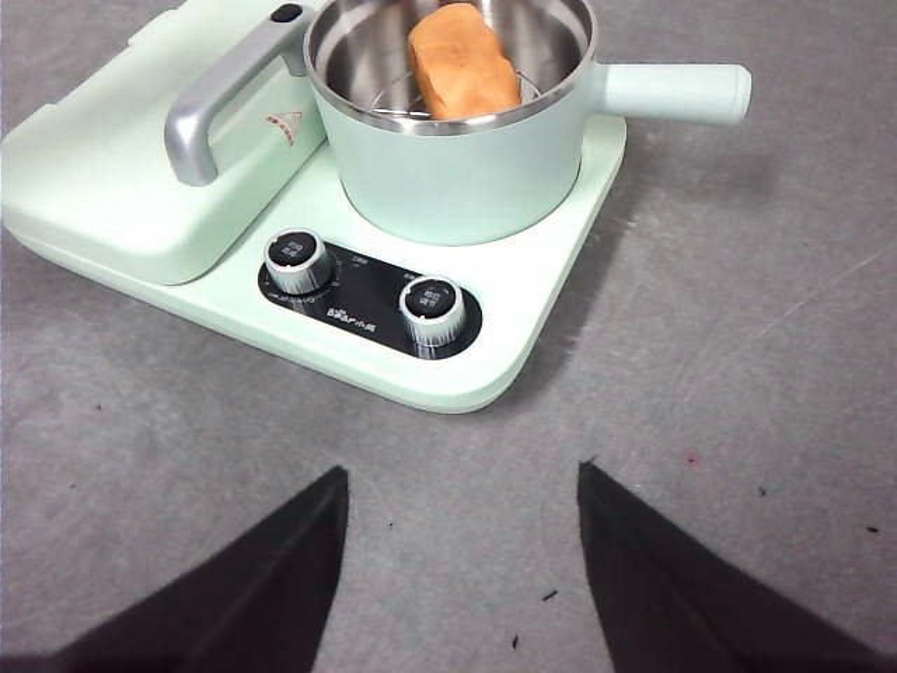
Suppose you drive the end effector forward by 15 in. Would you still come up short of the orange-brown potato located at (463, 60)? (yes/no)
no
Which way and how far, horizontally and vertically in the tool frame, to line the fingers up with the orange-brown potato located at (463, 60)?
right 0.1 in / up 3.4 in
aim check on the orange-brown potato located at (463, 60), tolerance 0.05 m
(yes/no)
no
